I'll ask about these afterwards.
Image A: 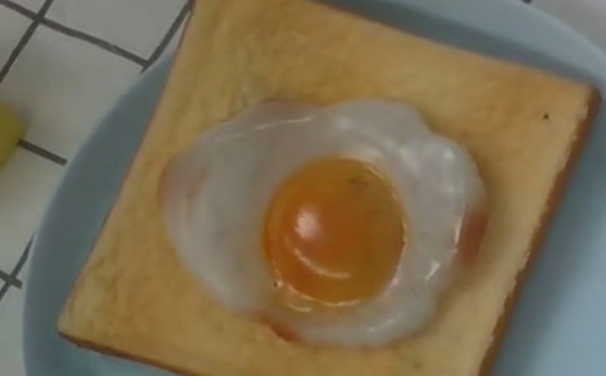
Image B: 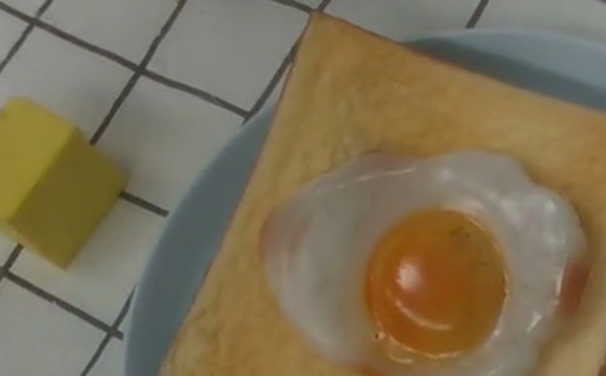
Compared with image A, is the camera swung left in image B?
yes
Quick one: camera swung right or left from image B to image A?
right
